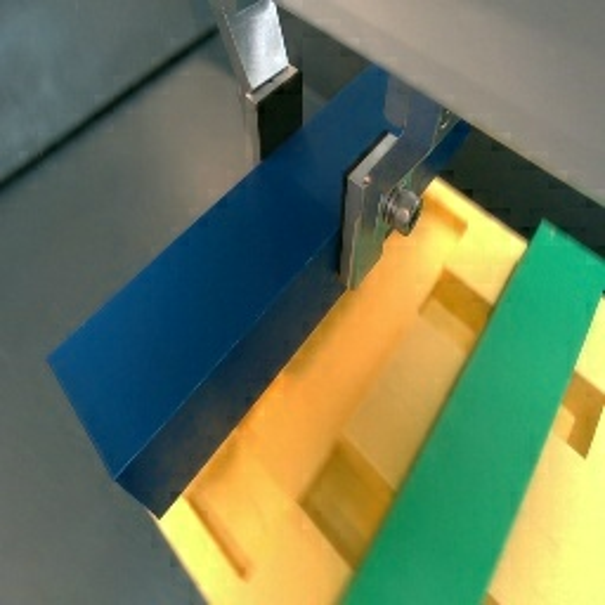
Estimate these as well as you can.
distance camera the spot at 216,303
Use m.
Around 0.108 m
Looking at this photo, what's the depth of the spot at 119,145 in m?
Around 0.347 m
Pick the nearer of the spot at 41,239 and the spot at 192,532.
The spot at 192,532
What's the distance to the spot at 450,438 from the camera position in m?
Around 0.152 m
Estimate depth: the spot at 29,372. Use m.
Around 0.252 m
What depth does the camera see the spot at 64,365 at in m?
Around 0.101 m
